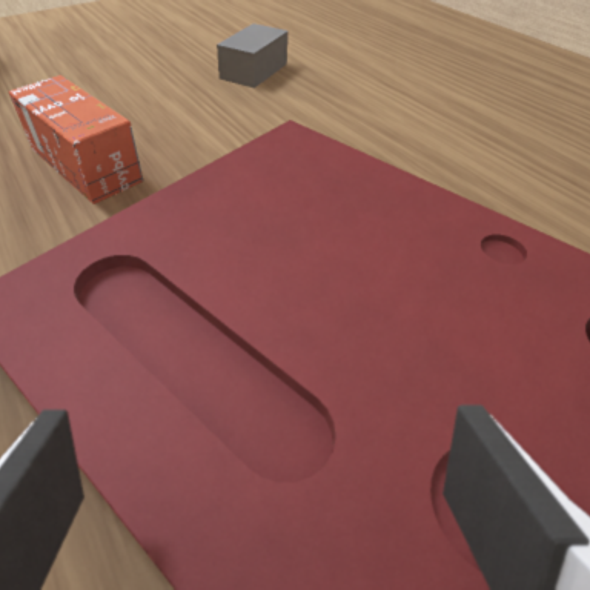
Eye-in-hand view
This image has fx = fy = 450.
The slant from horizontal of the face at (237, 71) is 90°.
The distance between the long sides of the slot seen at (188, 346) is 3.1 centimeters.
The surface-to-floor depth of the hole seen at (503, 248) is 0.3 centimeters.
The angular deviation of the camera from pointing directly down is 42°.
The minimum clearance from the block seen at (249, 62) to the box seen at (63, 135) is 12.7 centimeters.
